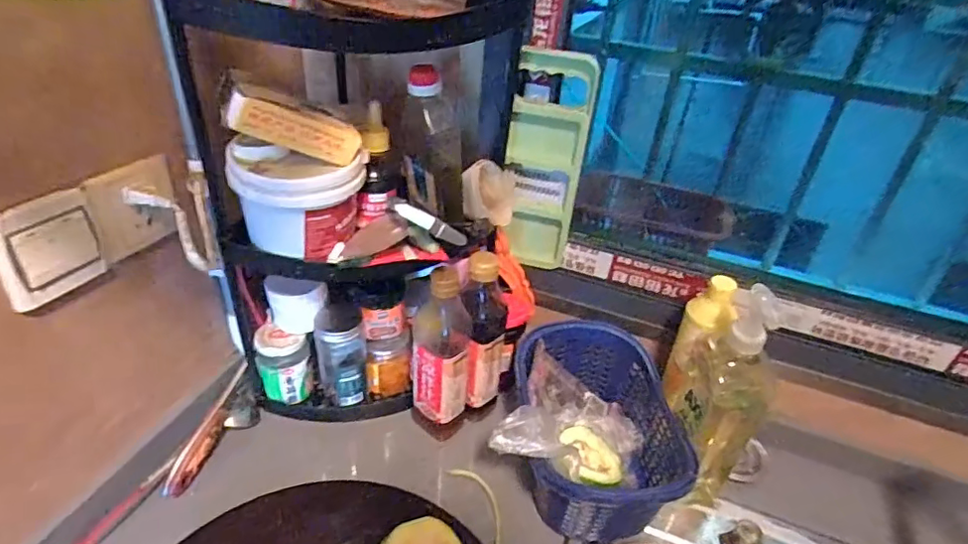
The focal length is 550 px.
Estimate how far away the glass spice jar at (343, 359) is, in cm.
69.3
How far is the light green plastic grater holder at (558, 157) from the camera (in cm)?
67.2
